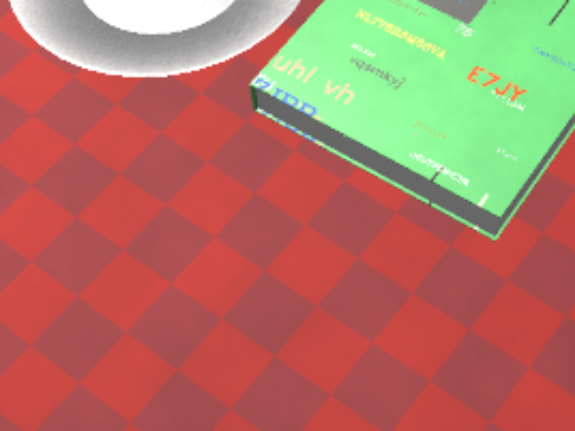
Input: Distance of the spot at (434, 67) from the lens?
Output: 22.4 in
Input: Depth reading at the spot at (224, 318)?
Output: 20.6 in
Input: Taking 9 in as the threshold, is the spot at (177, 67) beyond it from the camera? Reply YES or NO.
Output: YES
